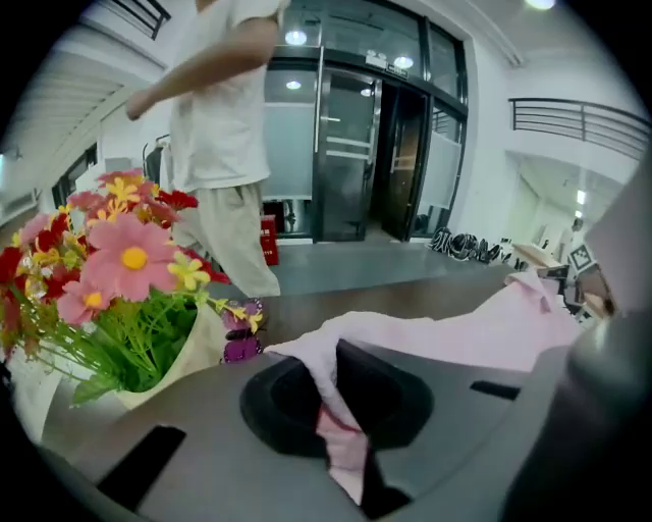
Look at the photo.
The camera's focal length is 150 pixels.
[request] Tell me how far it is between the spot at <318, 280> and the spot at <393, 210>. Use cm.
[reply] Approximately 203.8 centimetres
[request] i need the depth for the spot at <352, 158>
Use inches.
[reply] Approximately 70.6 inches
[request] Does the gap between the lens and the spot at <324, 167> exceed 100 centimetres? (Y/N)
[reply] Y
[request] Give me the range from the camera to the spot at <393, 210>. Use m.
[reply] Approximately 2.631 metres
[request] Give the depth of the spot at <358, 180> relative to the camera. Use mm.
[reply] Approximately 1955 millimetres
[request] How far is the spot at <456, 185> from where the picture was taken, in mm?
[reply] Approximately 2159 millimetres
